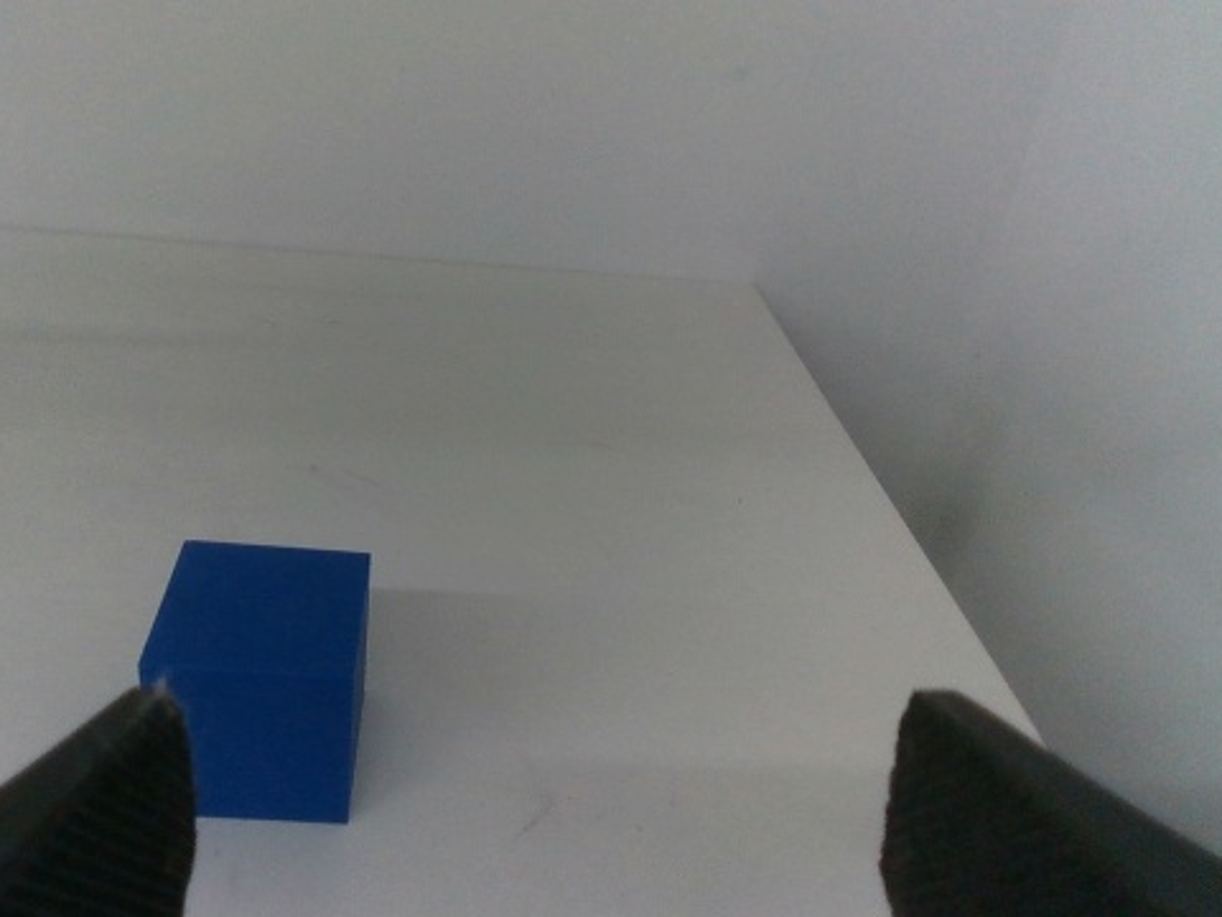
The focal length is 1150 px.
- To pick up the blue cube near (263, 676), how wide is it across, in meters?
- approx. 0.052 meters
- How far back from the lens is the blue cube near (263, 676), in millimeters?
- approx. 267 millimeters
